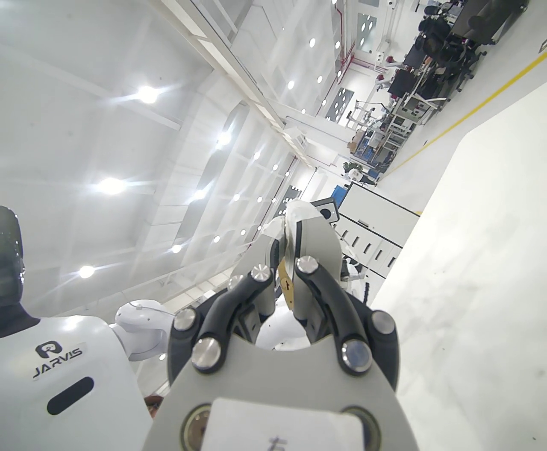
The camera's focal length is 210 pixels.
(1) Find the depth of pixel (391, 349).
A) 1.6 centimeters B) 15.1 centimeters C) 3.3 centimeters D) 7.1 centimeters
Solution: D
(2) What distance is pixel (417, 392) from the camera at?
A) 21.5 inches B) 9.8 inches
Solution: B
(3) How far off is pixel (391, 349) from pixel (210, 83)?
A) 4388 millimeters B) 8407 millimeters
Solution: A
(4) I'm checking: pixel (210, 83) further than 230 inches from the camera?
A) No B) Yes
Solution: A
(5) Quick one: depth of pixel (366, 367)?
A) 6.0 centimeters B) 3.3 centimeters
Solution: A
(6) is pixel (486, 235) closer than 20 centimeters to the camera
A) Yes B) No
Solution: B
